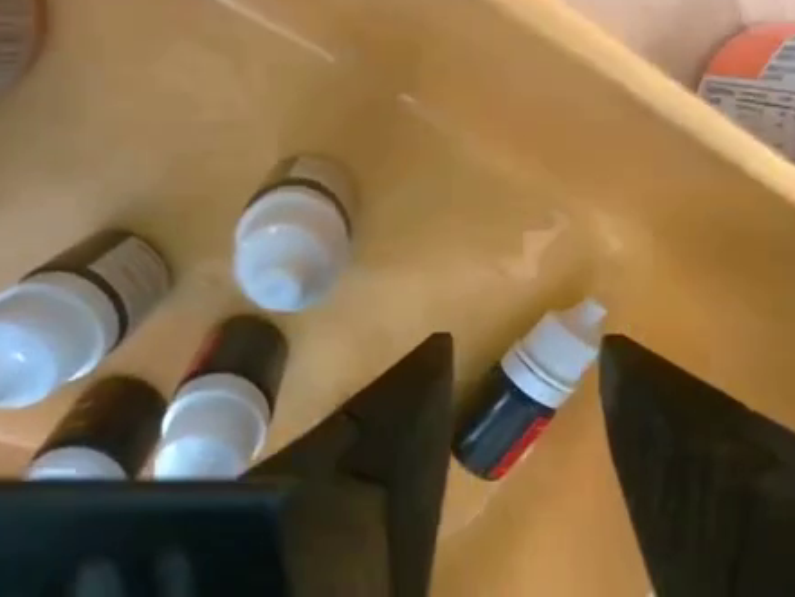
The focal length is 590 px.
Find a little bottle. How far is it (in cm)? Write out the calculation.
Pixel: (217, 419)
Edge pixels: (179, 390), (271, 415)
Span in pixels = sqrt((271 - 179)**2 + (415 - 390)**2) = 95 px
True span ~ 1.6 cm
Depth = focal length * true span / span in pixels = 590 * 1.6 / 95 = 9.9 cm
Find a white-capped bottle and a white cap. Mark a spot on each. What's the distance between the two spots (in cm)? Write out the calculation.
White-capped bottle: pixel (292, 233), depth ~ 8.6 cm
White cap: pixel (545, 363), depth ~ 13.0 cm
Offset in the image plane ~ 4.9 cm
Depth offset = 13.0 - 8.6 = 4.4 cm
Distance = sqrt(offset in the image plane**2 + depth offset**2) = sqrt(4.9**2 + 4.4**2) = 6.6 cm
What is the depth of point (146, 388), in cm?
12.8
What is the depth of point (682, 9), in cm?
12.6
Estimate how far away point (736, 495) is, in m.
0.06
